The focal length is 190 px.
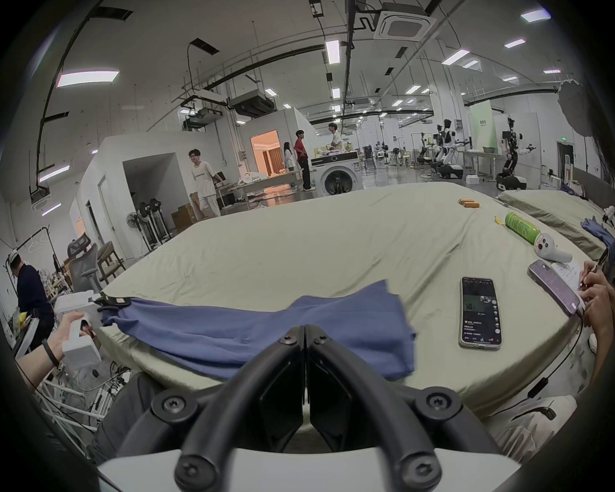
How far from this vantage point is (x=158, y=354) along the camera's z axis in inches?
10.39

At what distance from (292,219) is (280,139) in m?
6.973

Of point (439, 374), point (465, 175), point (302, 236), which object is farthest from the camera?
point (465, 175)

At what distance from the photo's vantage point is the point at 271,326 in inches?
11.86

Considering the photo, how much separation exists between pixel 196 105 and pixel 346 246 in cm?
725.4

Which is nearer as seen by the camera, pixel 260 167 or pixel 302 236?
pixel 302 236

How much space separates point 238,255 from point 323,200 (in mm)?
643

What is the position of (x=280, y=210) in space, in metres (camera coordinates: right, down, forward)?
(-0.161, -0.209, 1.095)

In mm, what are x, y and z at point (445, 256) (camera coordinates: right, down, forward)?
(321, 24, 360)

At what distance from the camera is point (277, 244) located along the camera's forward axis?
2.085 ft

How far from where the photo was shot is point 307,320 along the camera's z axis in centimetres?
29.0

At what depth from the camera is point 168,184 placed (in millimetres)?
4877

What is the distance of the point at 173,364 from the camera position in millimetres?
246

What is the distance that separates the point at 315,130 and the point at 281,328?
879.6 centimetres

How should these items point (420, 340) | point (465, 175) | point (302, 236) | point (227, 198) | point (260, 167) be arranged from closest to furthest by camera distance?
1. point (420, 340)
2. point (302, 236)
3. point (465, 175)
4. point (227, 198)
5. point (260, 167)

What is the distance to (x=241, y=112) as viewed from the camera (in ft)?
17.249

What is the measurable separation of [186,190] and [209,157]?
1.832 m

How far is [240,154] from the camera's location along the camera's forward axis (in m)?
6.566

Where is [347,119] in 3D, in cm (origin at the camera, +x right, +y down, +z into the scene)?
(177.1, -557.4, 694.3)

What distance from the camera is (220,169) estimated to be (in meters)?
6.445

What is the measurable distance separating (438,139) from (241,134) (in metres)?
7.165

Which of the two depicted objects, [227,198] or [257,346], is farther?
[227,198]

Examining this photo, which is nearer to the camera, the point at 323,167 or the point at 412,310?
the point at 412,310
